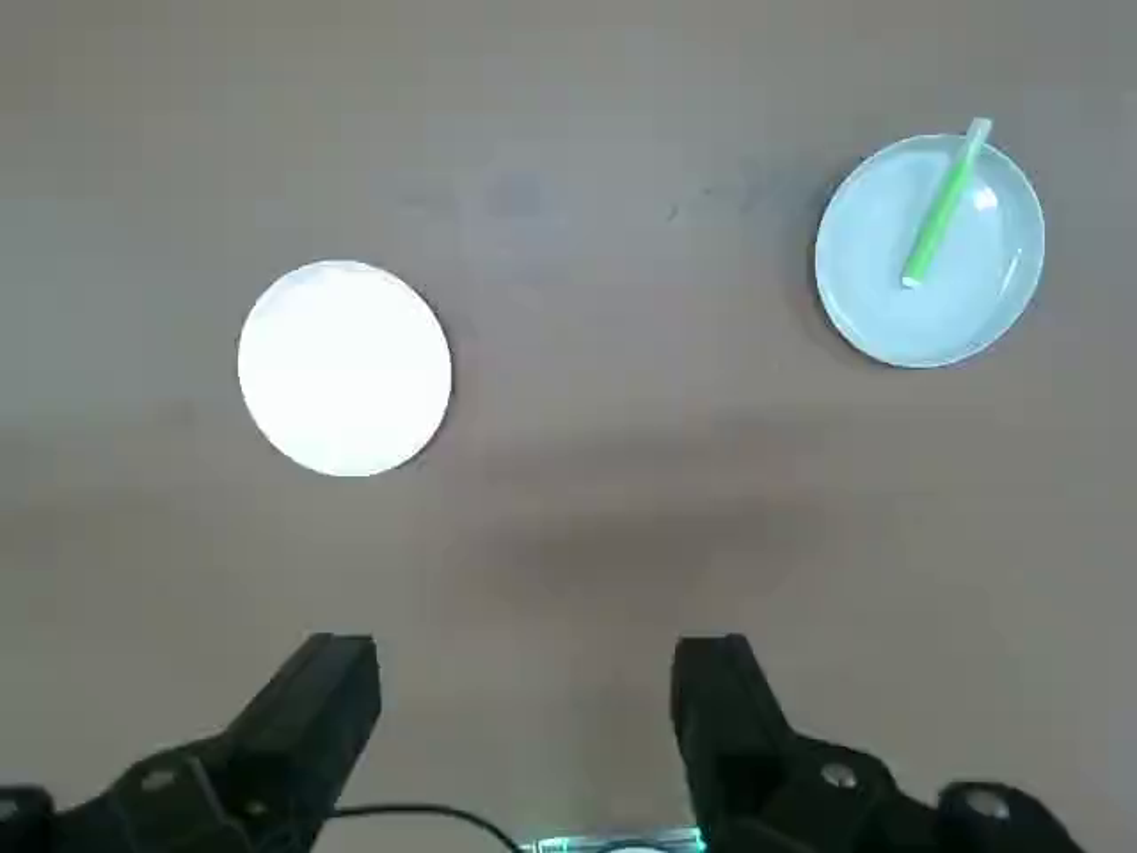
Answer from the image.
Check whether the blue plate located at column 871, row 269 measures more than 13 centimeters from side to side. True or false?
True
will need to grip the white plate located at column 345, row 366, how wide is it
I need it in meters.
Roughly 0.187 meters
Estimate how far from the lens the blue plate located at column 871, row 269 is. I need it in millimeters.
Roughly 570 millimeters
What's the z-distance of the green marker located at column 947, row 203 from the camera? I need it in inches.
Roughly 21.5 inches
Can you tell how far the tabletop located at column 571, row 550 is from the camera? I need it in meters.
Roughly 0.626 meters
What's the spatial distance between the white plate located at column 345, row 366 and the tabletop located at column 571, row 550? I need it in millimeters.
Roughly 258 millimeters
